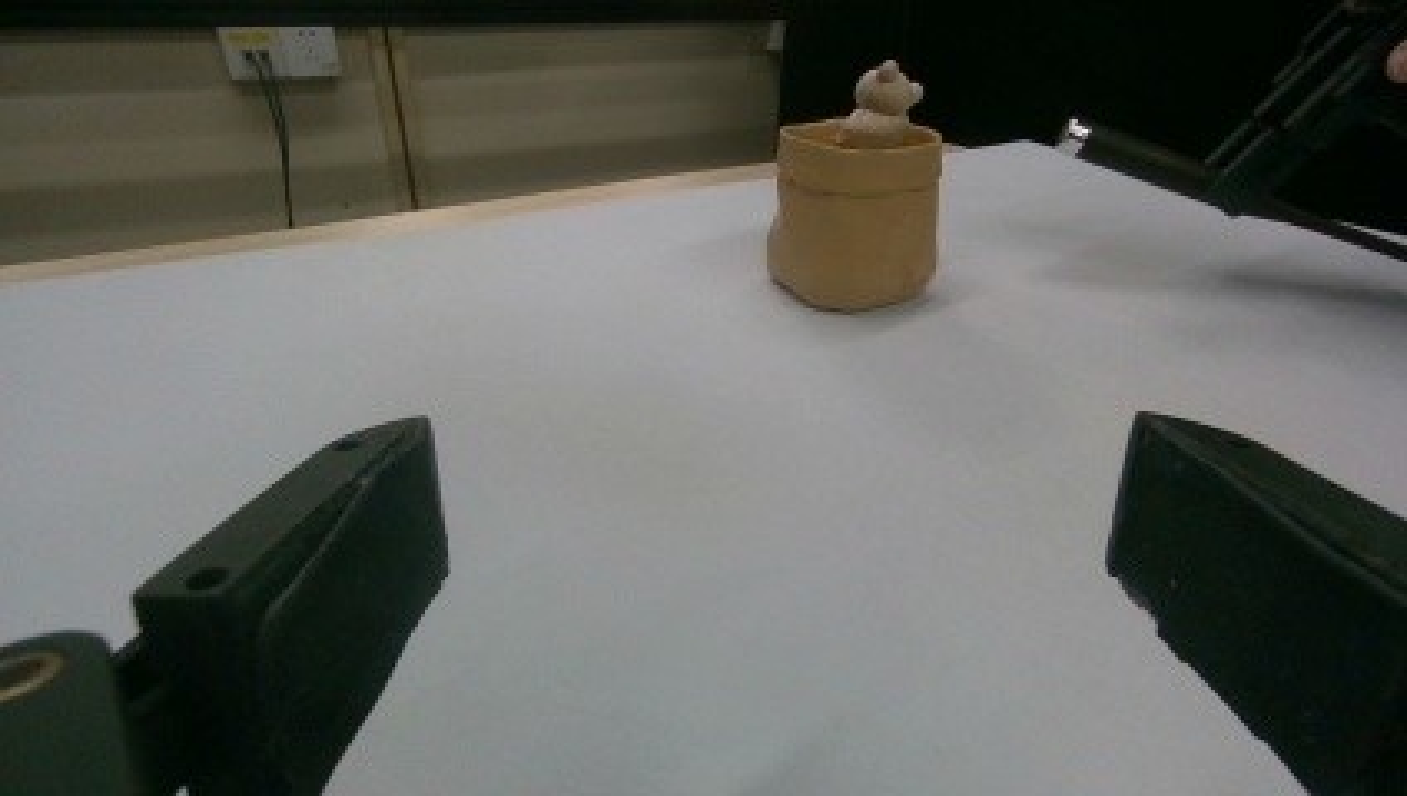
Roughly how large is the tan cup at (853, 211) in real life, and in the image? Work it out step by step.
Physical size ≈ 7.3 cm
Edges: (850, 310), (856, 151)
Size in pixels = sqrt((856 - 850)^2 + (310 - 151)^2) = 159 px
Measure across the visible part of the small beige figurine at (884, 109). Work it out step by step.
Physical size ≈ 2.6 cm
Edges: (859, 99), (908, 119)
Size in pixels = sqrt((908 - 859)^2 + (119 - 99)^2) = 53 px
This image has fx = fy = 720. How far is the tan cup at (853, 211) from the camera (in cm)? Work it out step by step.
Distance from the camera = focal length * physical size / size in pixels = 720 * 7.3 / 159 = 33.1 cm
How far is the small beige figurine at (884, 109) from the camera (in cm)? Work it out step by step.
Distance from the camera = focal length * physical size / size in pixels = 720 * 2.6 / 53 = 35.3 cm
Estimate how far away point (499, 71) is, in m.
1.439
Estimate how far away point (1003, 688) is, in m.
0.178
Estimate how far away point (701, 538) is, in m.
0.218
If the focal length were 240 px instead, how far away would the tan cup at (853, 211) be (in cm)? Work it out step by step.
Distance from the camera = focal length * physical size / size in pixels = 240 * 7.3 / 159 = 11.0 cm
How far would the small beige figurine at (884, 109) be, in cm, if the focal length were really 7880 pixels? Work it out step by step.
Distance from the camera = focal length * physical size / size in pixels = 7880 * 2.6 / 53 = 386.6 cm
